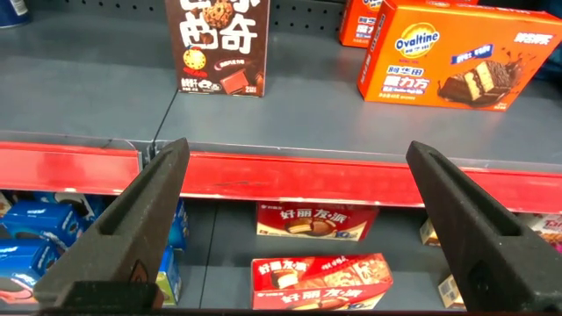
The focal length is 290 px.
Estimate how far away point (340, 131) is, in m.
0.279
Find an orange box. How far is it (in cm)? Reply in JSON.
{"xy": [443, 61], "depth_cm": 29.9}
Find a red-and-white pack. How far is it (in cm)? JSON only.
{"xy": [342, 282], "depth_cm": 48.2}
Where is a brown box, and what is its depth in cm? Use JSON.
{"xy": [217, 26], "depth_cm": 27.0}
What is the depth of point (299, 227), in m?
0.642
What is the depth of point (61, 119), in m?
0.254
